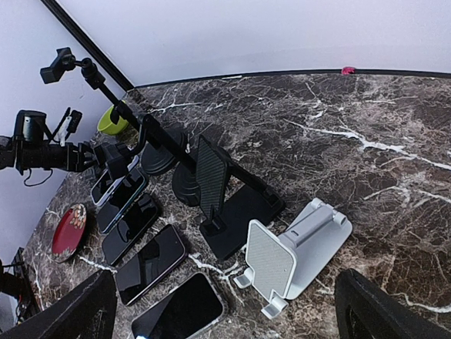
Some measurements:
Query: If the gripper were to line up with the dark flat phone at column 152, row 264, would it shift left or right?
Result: Left.
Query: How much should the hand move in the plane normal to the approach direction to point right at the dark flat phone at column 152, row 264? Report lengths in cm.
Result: Left by 11.3 centimetres, then down by 22.5 centimetres.
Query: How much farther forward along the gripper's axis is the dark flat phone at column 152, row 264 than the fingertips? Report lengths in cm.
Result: 19.9 centimetres.
